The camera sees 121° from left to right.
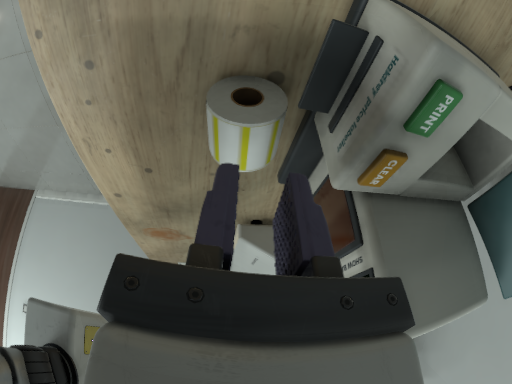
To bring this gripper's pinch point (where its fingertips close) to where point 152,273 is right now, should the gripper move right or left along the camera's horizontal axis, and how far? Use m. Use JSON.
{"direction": "left", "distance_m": 0.029}

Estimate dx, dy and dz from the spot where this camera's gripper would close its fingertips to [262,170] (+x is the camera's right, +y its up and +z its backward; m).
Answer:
(0.007, 0.029, -0.169)

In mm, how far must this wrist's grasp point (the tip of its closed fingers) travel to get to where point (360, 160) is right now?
64

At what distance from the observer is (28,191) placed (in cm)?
185.1

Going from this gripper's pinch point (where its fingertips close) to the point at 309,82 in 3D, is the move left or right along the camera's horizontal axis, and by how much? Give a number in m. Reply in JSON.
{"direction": "right", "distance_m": 0.034}

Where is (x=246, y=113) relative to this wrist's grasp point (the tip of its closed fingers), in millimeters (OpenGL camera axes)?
(-7, 55, -27)

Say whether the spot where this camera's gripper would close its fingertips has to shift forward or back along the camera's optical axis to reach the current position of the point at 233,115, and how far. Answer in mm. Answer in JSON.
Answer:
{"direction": "forward", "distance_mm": 25}

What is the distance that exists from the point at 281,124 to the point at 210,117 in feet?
0.170

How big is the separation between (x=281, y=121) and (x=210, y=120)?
51 millimetres

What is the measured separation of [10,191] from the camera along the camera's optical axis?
1.779 m

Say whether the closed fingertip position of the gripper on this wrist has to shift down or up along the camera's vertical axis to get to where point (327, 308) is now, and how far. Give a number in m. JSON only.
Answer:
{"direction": "down", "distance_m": 0.031}

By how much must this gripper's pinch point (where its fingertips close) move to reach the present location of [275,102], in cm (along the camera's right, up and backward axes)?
(1.3, 6.7, -3.7)

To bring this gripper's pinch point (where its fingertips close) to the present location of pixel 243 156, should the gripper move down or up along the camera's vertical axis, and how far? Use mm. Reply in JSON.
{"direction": "up", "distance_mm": 29}

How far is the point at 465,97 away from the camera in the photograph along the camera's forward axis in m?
0.085

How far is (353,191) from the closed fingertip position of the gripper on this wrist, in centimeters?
9.0

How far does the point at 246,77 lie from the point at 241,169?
0.076 m

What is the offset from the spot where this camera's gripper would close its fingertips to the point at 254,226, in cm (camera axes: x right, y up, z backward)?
(-0.4, -5.6, -27.5)

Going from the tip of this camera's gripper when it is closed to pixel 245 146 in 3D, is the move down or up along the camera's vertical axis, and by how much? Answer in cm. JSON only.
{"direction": "up", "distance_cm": 3.5}

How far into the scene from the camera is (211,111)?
159 mm

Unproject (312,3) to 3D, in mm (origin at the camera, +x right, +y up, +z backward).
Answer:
(39, 130, -129)
